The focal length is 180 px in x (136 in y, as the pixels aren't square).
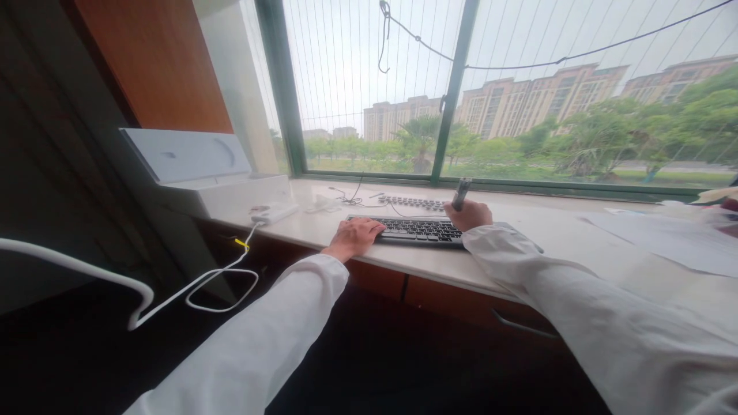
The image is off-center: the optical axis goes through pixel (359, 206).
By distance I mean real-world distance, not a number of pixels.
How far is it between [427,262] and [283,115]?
129.8 centimetres

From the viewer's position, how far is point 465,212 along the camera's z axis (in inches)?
14.50

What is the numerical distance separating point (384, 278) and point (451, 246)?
7.45 inches

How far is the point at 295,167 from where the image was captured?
4.220 feet

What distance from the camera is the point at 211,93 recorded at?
0.676 meters

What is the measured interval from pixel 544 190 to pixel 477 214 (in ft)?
2.320

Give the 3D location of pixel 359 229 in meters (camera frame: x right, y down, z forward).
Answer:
(0.001, 0.063, 0.374)

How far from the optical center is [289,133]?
1.154 m

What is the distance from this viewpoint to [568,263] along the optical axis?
0.250 m

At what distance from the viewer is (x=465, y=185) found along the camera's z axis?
35.8 cm

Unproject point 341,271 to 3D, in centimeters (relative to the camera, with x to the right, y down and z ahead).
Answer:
(-2.8, 13.5, 28.1)

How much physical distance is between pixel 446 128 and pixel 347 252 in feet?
2.770

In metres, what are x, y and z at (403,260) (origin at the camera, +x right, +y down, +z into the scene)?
(0.086, 0.138, 0.345)

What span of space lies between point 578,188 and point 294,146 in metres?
1.483

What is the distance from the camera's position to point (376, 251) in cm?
37.4

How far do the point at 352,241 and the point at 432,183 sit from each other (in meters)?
0.727

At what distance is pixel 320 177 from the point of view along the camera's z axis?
1317mm

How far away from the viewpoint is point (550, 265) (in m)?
0.253
